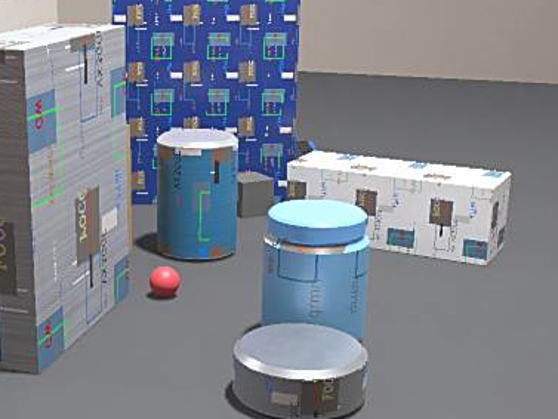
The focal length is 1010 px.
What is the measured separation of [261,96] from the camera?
108.3cm

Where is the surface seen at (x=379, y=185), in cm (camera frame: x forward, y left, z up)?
(95.2, -9.2, 2.1)

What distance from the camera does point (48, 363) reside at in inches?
26.68

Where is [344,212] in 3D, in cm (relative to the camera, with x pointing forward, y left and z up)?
(71.4, -4.5, -0.2)

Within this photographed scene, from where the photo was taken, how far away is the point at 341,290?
0.696m

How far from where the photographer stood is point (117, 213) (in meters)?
0.785

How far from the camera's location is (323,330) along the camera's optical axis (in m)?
0.670

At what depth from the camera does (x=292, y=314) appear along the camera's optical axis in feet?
2.296

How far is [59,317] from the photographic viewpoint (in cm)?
69.1

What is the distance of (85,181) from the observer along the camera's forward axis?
71.6 centimetres

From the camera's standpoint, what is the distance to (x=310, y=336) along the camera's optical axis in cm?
65.9
